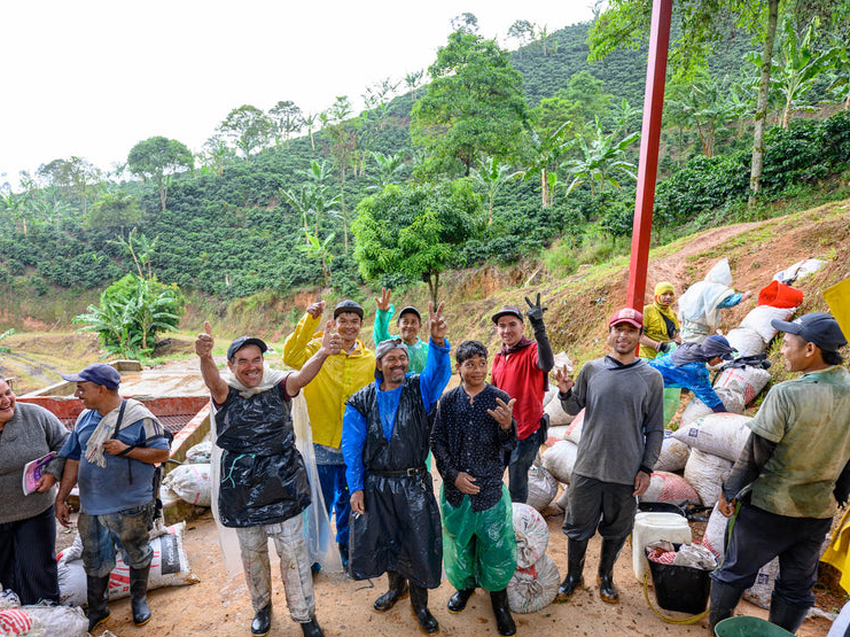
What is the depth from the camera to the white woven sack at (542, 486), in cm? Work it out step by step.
Opposite edges: (541, 466), (541, 511)
True size parallel to the image plane: about 37.0 cm
Size in the image = 511 - 466 = 45 px
Focal length: about 500 px
Depth = focal length * true size / size in the image = 500 * 37.0 / 45 = 411.1 cm
